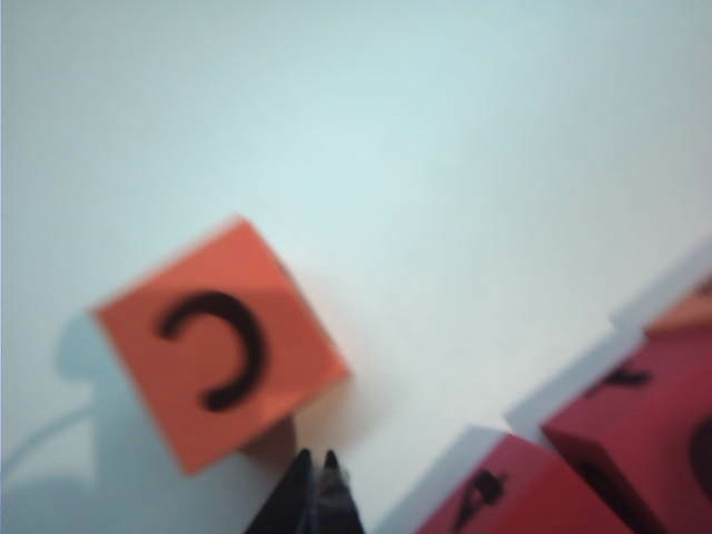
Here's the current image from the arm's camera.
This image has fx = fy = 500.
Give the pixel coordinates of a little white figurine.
This photo doesn't show any little white figurine.

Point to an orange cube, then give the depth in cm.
<220, 340>, 13.2 centimetres

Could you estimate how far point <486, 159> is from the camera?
Depth: 19.3 centimetres.

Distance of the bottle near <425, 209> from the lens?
I don't see a bottle.

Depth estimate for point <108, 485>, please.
17.5 centimetres, roughly.

